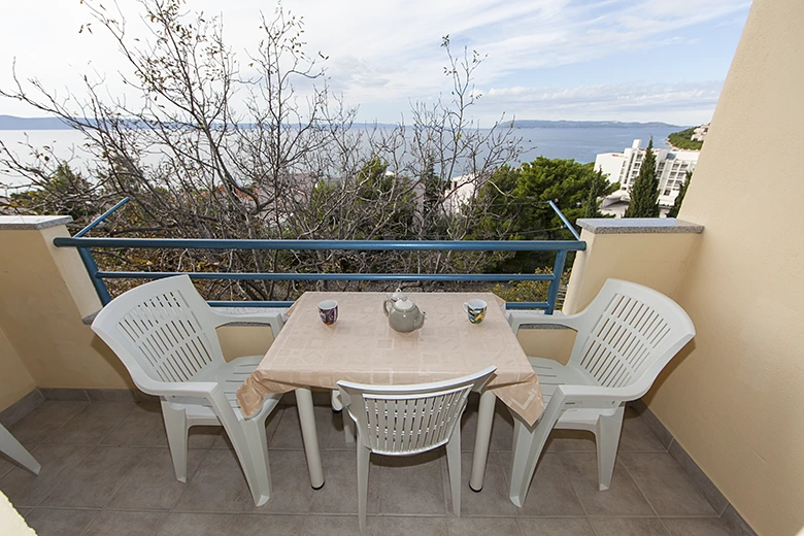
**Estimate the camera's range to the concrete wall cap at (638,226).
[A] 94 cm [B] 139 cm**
B

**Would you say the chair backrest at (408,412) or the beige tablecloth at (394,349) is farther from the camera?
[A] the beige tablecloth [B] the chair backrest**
A

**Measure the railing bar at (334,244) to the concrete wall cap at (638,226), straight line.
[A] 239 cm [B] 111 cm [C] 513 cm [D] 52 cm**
B

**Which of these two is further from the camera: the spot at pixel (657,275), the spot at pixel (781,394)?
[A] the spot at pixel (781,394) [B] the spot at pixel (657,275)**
B

